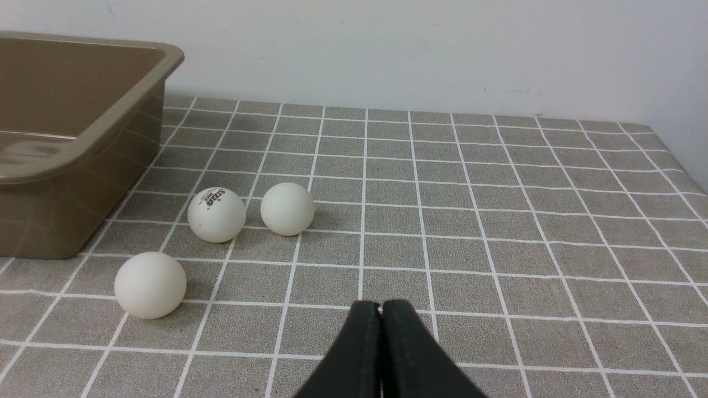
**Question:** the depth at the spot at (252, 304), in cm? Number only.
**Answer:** 33.0

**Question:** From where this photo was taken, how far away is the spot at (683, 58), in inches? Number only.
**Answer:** 20.9

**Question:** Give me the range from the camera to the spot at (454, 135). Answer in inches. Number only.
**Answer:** 21.3

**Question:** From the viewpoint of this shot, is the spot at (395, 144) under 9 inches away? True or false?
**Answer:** False.

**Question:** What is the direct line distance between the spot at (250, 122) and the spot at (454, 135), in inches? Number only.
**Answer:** 8.7

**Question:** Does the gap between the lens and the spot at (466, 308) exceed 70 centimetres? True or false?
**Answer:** False.

